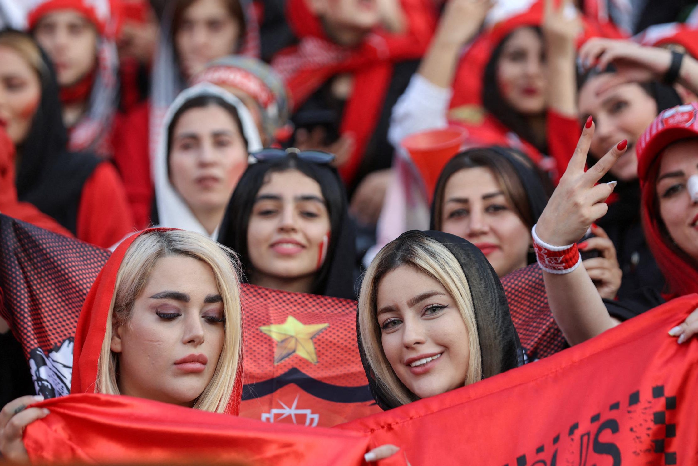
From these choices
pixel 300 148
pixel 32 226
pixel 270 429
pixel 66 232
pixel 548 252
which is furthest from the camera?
pixel 300 148

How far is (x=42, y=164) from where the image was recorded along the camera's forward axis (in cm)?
979

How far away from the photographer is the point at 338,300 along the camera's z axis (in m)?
7.56

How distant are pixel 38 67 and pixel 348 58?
2.62m

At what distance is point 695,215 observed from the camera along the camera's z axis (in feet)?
22.9

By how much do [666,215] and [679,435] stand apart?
2.33 metres

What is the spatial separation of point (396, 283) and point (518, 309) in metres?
1.17

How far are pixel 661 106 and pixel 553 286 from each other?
117 inches

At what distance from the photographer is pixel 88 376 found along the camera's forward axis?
557 centimetres

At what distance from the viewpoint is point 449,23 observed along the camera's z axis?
11.4m

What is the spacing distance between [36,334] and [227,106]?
370 cm

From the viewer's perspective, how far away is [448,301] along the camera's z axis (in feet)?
19.0

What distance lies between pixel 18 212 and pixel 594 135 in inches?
102

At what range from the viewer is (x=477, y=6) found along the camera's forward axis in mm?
11353

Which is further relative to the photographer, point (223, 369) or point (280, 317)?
point (280, 317)

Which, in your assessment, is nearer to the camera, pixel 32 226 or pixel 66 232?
pixel 32 226

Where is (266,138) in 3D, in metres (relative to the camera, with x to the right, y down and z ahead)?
(-0.45, -0.52, 10.81)

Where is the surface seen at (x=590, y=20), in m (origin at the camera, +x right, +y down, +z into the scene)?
(1.48, -1.31, 12.05)

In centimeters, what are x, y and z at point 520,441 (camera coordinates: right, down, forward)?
(45, 54, 510)

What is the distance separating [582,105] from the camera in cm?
895

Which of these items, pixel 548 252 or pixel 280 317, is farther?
pixel 280 317

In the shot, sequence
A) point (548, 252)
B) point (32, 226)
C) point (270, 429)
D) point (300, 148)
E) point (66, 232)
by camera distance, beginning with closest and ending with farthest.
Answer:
1. point (270, 429)
2. point (548, 252)
3. point (32, 226)
4. point (66, 232)
5. point (300, 148)

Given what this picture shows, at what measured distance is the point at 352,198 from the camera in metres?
11.4
